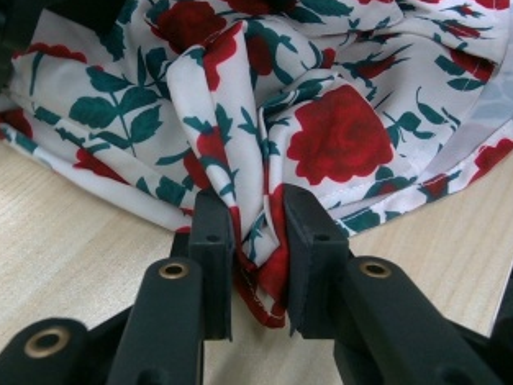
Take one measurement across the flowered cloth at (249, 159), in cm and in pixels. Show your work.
Actual span ≈ 15.5 cm
Opposite edges: (36, 159), (499, 159)
Span in pixels = 499 − 36 = 463 px
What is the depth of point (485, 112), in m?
0.140
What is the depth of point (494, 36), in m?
0.170
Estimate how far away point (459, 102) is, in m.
0.144
